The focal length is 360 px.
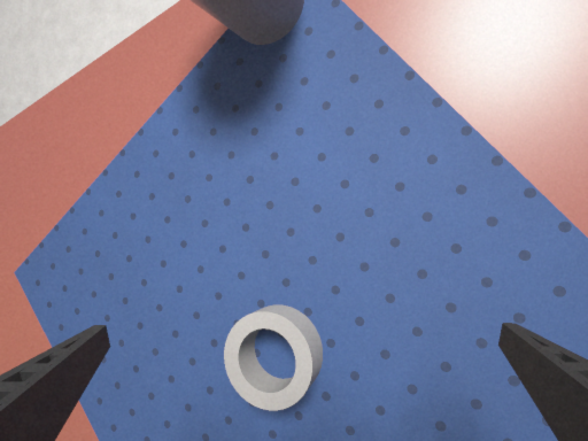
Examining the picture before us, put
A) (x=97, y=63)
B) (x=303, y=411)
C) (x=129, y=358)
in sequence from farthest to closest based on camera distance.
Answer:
(x=97, y=63) → (x=129, y=358) → (x=303, y=411)

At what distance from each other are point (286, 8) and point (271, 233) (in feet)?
0.39

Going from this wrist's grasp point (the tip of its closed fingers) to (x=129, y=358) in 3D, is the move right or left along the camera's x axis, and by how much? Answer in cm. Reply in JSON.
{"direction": "left", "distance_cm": 11.1}

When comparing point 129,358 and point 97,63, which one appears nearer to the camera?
point 129,358

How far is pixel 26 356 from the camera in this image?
27.4 cm

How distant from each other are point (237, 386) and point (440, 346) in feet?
0.34

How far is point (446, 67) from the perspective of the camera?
0.18 meters

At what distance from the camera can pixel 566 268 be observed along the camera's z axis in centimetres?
15.6

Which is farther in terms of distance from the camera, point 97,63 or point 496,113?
point 97,63

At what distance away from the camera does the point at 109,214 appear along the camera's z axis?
0.25 m

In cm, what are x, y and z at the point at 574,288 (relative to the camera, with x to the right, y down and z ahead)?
(12.1, 2.9, 15.5)

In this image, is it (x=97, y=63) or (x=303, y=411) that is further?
(x=97, y=63)

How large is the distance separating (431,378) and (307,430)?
72 millimetres

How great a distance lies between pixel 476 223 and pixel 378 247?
1.83 inches

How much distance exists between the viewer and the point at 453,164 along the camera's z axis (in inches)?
6.82

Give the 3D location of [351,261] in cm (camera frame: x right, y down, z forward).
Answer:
(3.0, 2.1, 18.8)

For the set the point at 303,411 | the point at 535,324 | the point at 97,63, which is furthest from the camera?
the point at 97,63

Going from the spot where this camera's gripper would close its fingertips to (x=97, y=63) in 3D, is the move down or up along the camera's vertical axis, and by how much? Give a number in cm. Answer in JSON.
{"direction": "up", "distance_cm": 14.3}

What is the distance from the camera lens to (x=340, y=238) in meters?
0.19

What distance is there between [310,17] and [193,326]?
193 mm

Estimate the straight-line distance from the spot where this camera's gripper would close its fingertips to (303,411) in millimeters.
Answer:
124

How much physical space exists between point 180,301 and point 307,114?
137mm

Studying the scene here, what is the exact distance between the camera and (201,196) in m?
0.22

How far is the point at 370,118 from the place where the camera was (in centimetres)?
18.8

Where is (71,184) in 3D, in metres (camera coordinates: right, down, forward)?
(-0.163, -0.027, 0.264)

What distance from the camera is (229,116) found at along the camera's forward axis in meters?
0.22

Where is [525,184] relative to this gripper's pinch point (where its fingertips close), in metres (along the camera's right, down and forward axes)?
(0.102, -0.046, 0.068)
